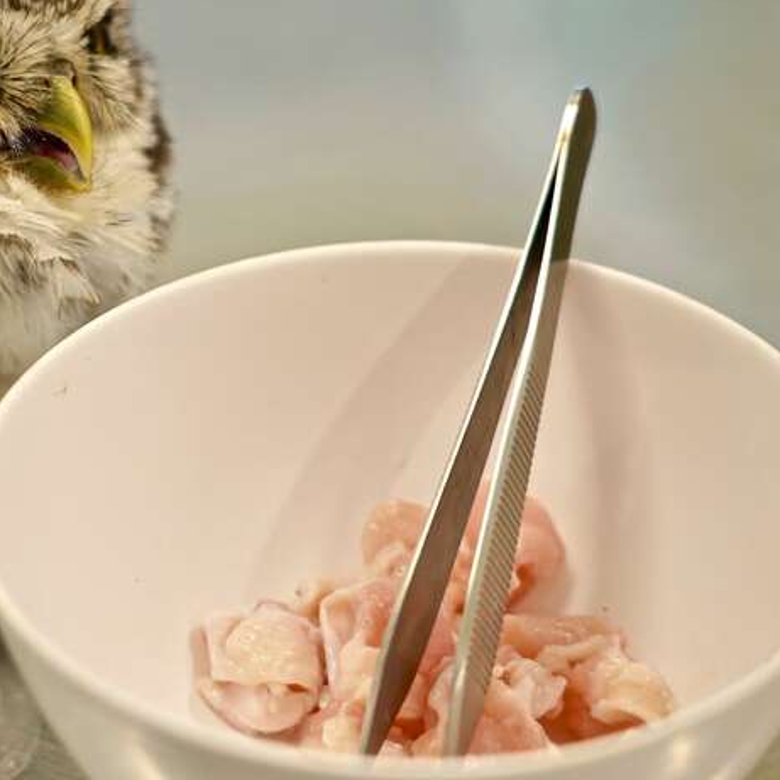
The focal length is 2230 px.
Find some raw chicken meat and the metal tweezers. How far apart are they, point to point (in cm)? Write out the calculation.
Raw chicken meat: pixel (346, 635), depth ≈ 39.1 cm
Metal tweezers: pixel (472, 459), depth ≈ 38.0 cm
Gap in the image plane ≈ 3.8 cm
Depth gap = 39.1 - 38.0 = 1.1 cm
Straight-line distance = √(gap in the image plane² + depth gap²) = √(3.8² + 1.1²) = 4.0 cm
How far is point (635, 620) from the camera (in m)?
0.397
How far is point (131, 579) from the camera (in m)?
0.395
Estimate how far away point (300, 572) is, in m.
0.418
